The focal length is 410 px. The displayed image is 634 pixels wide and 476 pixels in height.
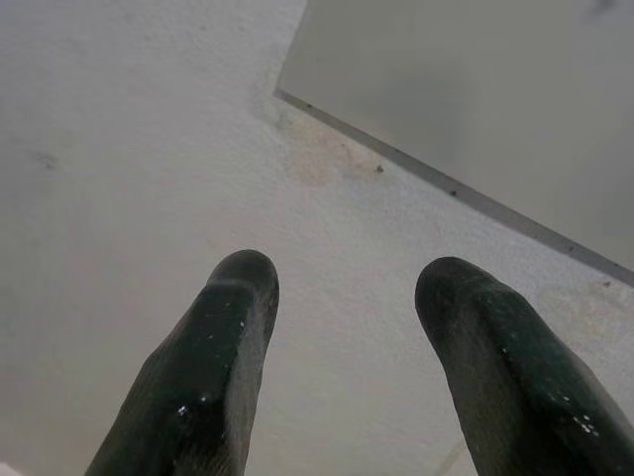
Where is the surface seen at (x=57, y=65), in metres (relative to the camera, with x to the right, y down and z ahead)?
(-0.205, -0.134, 0.315)

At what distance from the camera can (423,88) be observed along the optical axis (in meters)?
0.243

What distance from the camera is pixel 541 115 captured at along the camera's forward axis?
0.756 ft

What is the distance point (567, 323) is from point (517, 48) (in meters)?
0.186

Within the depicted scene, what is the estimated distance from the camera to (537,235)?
0.855ft

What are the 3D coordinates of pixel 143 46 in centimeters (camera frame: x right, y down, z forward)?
(-12.7, -13.6, 28.8)

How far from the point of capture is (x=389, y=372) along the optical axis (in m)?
0.340

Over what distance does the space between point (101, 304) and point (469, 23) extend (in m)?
0.409

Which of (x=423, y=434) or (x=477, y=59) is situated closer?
(x=477, y=59)

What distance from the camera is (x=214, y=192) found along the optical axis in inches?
12.57

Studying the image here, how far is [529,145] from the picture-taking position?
23.9 centimetres

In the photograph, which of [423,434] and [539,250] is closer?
[539,250]

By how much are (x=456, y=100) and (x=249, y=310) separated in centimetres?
21.5

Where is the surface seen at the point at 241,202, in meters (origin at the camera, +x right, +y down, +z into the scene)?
(-0.062, -0.027, 0.316)

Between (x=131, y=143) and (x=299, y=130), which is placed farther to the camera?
(x=131, y=143)

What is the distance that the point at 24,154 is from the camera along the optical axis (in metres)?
0.362

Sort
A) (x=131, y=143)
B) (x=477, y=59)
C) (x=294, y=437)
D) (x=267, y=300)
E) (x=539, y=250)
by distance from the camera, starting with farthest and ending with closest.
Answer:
(x=294, y=437) → (x=131, y=143) → (x=539, y=250) → (x=477, y=59) → (x=267, y=300)

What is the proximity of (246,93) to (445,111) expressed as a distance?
13.4 centimetres

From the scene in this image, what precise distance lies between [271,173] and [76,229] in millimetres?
216

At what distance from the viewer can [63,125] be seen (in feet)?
1.104

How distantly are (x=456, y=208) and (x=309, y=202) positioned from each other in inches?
4.05

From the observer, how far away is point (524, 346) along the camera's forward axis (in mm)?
64

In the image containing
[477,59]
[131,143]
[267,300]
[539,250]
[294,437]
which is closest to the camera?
[267,300]
